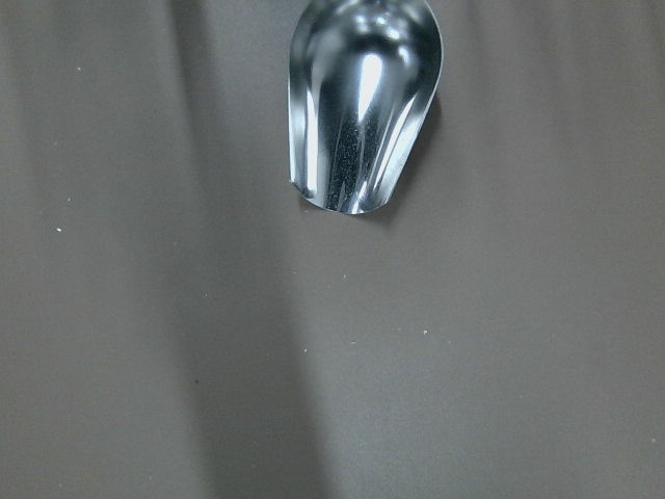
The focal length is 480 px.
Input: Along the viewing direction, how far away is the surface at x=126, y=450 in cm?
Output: 35.6
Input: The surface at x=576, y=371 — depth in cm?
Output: 33.9
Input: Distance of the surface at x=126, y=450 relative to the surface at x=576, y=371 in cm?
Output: 33.2
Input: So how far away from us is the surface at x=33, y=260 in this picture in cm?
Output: 35.6
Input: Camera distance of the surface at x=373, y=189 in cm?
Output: 32.7
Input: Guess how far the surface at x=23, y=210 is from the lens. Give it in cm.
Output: 35.5
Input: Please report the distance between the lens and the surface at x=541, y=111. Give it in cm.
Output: 33.5
